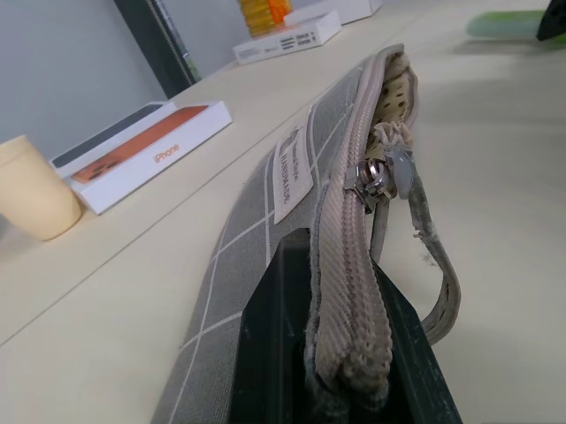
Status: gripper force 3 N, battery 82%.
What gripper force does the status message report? 3 N
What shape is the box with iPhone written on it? A flat rectangular box.
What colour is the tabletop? Cream or off-white.
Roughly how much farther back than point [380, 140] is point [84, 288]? roughly 139 mm
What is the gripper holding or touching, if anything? The gripper is holding the end of a grey fabric pouch with a zipper.
